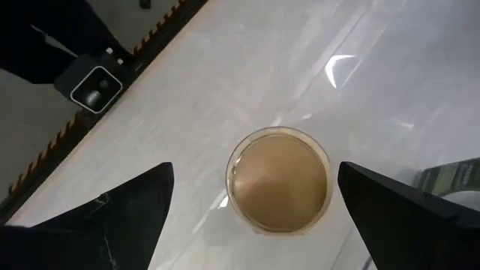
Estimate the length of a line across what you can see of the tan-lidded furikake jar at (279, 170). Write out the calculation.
Physical span ≈ 5.8 cm
Edge pixels: (275, 233), (283, 126)
Span in the image = √((283 - 275)² + (233 - 126)²) = 107 px
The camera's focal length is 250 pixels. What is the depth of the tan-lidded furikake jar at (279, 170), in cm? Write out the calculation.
Distance = focal length × physical span / span in the image = 250 × 5.8 / 107 = 13.6 cm
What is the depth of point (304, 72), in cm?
27.7
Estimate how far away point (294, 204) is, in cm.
13.0
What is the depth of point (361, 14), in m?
0.29
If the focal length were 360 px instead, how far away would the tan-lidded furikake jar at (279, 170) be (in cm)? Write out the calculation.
Distance = focal length × physical span / span in the image = 360 × 5.8 / 107 = 19.5 cm
